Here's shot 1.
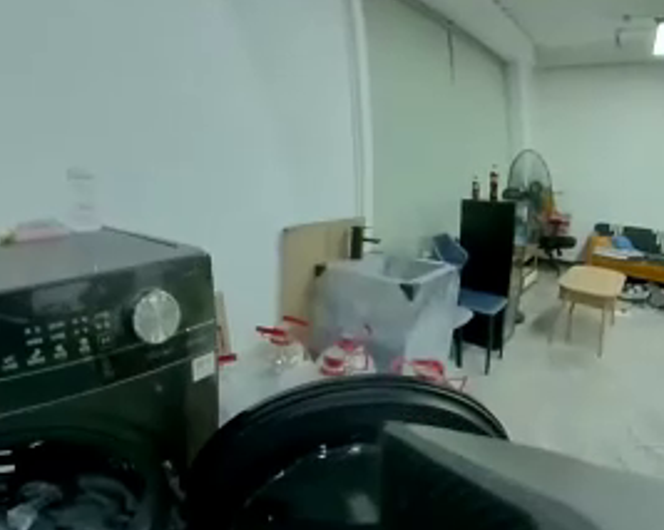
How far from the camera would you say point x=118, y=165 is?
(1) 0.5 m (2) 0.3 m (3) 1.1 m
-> (3)
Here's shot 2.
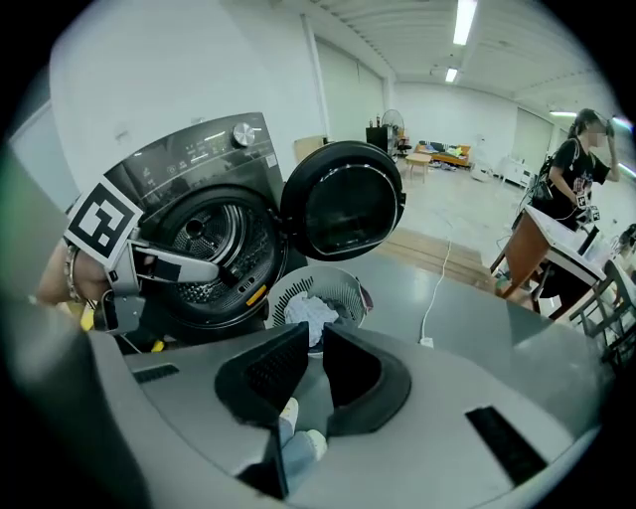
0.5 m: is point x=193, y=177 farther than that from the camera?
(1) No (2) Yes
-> (1)
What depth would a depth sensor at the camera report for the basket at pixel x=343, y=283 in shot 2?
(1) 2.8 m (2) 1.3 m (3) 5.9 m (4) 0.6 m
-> (4)
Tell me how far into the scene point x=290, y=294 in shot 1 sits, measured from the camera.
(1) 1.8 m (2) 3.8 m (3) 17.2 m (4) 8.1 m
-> (1)
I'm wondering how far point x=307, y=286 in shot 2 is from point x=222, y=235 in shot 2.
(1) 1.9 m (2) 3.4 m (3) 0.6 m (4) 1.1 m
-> (3)
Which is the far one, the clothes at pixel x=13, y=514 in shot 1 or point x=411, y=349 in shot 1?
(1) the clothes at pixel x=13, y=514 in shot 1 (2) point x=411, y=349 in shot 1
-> (2)
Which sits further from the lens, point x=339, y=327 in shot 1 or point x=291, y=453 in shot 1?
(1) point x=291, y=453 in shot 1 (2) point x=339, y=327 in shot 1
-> (2)
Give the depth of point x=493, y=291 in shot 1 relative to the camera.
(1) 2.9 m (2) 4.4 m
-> (1)
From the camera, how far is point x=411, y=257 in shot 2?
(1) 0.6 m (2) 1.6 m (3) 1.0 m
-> (3)
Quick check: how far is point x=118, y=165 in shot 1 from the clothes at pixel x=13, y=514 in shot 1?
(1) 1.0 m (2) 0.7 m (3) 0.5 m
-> (1)
